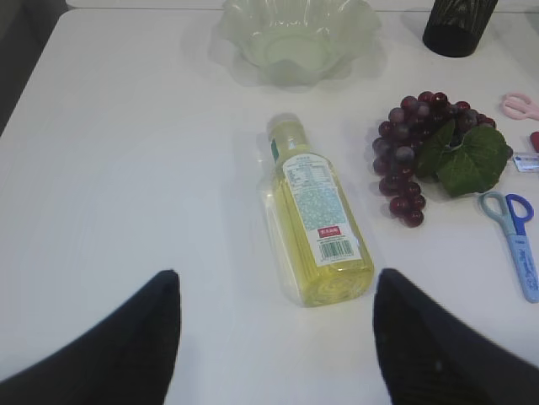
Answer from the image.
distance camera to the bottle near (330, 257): 0.326 m
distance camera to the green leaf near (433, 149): 0.435 m
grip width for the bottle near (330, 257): 0.065 m
